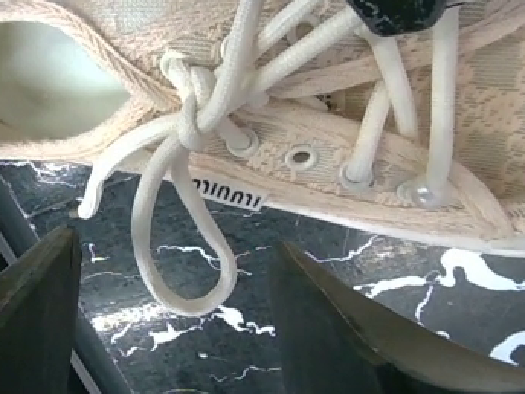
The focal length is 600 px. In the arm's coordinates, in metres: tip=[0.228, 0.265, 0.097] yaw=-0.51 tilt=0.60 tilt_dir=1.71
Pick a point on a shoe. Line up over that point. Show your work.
Shoe: pixel (191, 57)
Going straight down, the gripper lands at: (202, 211)
Error right in the image ~ 0.000 m
Error up in the image ~ 0.046 m
Image right, in the arm's axes = (cos(yaw), sin(yaw)) = (cos(-0.51), sin(-0.51)) = (0.873, -0.488)
Image up, in the arm's axes = (-sin(yaw), cos(yaw)) = (0.488, 0.873)
Move = error right * image right + error up * image up = 0.000 * (0.873, -0.488) + 0.046 * (0.488, 0.873) = (0.022, 0.040) m
New position = tip + move = (0.228, 0.265) + (0.022, 0.040) = (0.250, 0.305) m
Distance to move = sqrt(0.022**2 + 0.040**2) = 0.046 m
Lined up already (within 0.02 m)? 0.046 >= 0.02, so no
